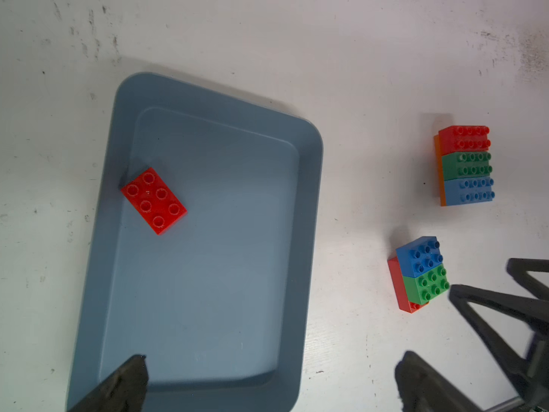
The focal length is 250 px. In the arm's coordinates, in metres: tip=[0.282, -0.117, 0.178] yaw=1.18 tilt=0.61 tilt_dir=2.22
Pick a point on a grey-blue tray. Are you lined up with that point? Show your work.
Grey-blue tray: at (197, 296)
Where the gripper would land if it went straight down: (219, 283)
Offset right in the image ≈ -0.021 m
Offset up in the image ≈ -0.011 m
Image right, in the arm's axes = (cos(yaw), sin(yaw)) = (cos(1.18), sin(1.18)) = (0.381, 0.925)
Image up, in the arm's axes = (-sin(yaw), cos(yaw)) = (-0.925, 0.381)
Move = offset right × image right + offset up × image up = -0.021 × (0.381, 0.925) + (-0.011) × (-0.925, 0.381) = (0.002, -0.024) m
Target = tip + move = (0.282, -0.117) + (0.002, -0.024) = (0.284, -0.141) m
Distance to move = √(0.002² + (-0.024)²) = 0.024 m
Lined up (within 0.02 m)? 0.024 ≥ 0.02, so no
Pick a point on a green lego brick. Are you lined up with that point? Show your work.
Green lego brick: at (425, 287)
Where the gripper would land if it went straight down: (219, 283)
Offset right in the image ≈ 0.233 m
Offset up in the image ≈ -0.013 m
Image right, in the arm's axes = (cos(yaw), sin(yaw)) = (cos(1.18), sin(1.18)) = (0.381, 0.925)
Image up, in the arm's axes = (-sin(yaw), cos(yaw)) = (-0.925, 0.381)
Move = offset right × image right + offset up × image up = 0.233 × (0.381, 0.925) + (-0.013) × (-0.925, 0.381) = (0.101, 0.211) m
Target = tip + move = (0.282, -0.117) + (0.101, 0.211) = (0.383, 0.094) m
Distance to move = √(0.101² + 0.211²) = 0.234 m
Lined up (within 0.02 m)? 0.234 ≥ 0.02, so no
